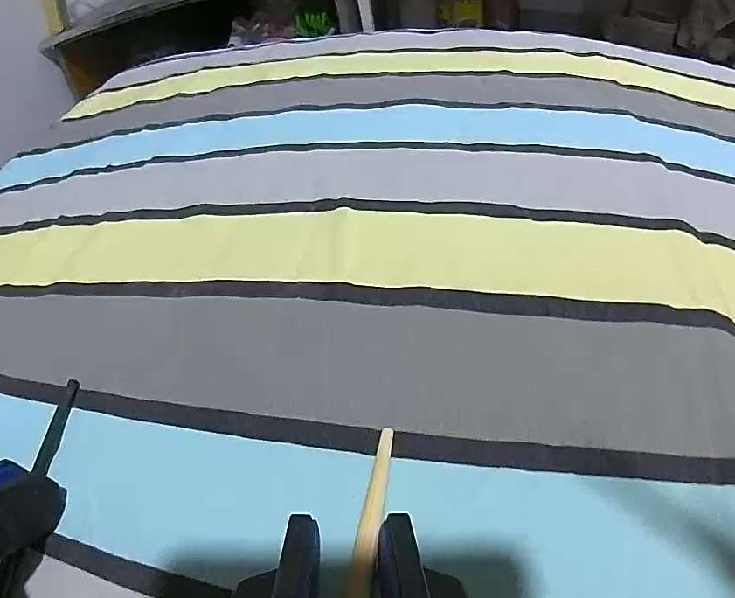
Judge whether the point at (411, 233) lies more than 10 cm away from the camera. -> yes
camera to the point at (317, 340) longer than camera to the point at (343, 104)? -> no
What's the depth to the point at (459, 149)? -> roughly 24.0 cm
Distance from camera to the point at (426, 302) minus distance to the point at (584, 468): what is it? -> roughly 4.9 cm
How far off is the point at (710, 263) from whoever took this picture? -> roughly 17.1 cm
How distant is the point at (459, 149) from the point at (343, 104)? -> roughly 9.0 cm
